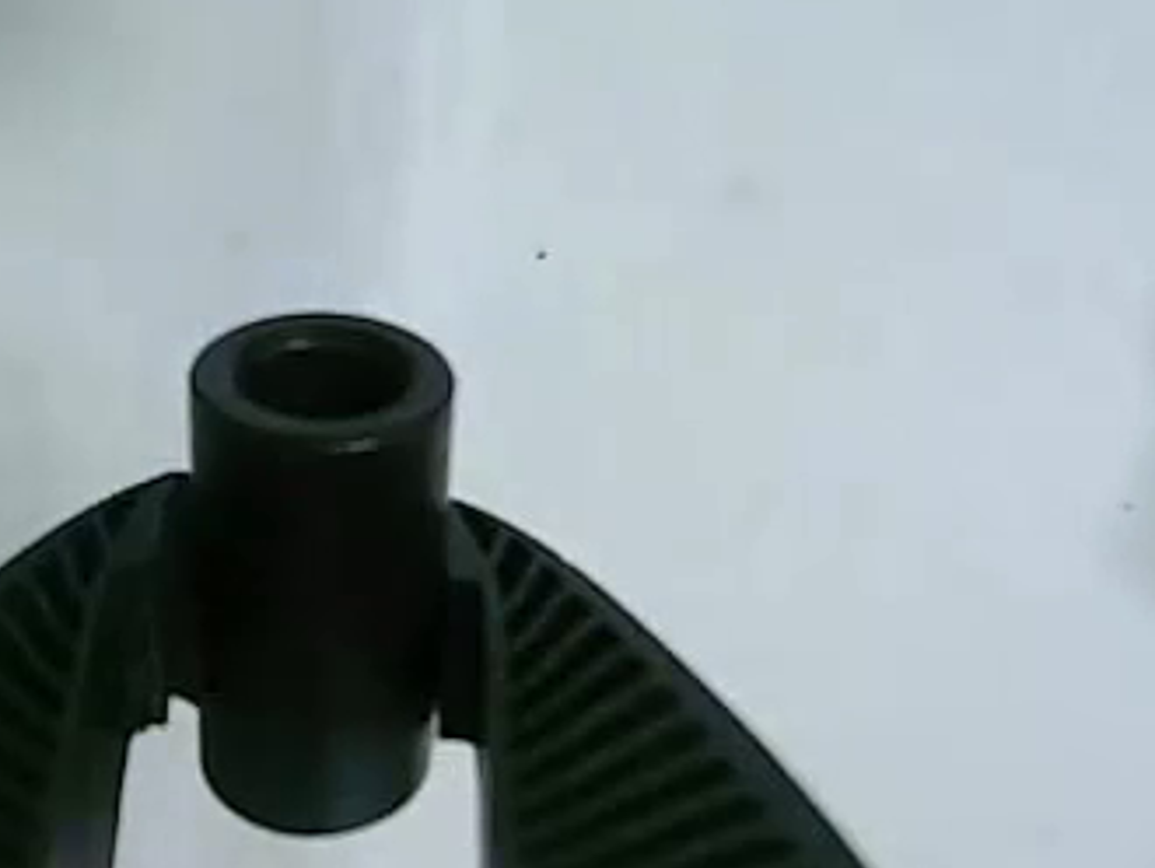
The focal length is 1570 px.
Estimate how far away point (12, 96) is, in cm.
19.0
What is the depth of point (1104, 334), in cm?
20.5
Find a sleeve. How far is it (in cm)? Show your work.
Location: (327, 684)
Endpoints: (293, 835), (337, 315)
Span in pixels = sqrt((337 - 293)**2 + (835 - 315)**2) = 522 px
Actual span ~ 4.5 cm
Depth = focal length * actual span / span in pixels = 1570 * 4.5 / 522 = 13.5 cm
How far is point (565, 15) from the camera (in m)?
0.188
